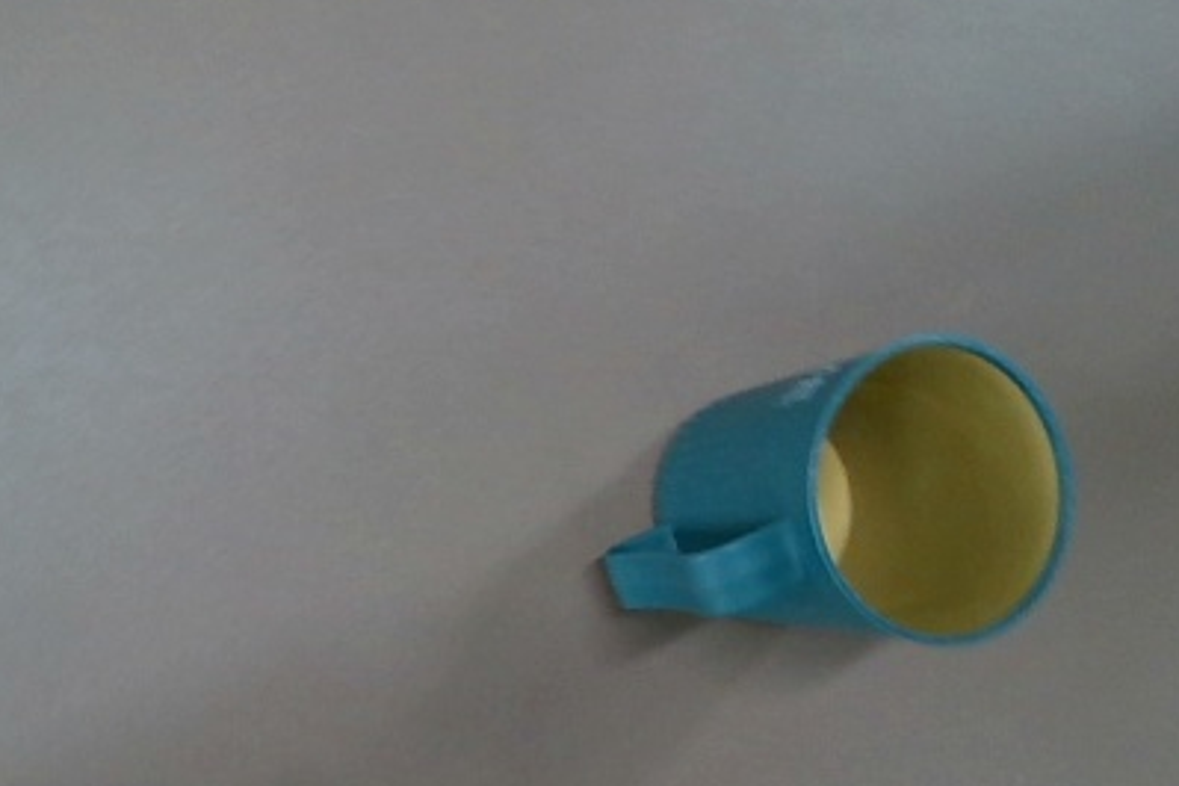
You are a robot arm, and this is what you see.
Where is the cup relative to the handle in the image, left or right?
right

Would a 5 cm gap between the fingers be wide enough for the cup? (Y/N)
N

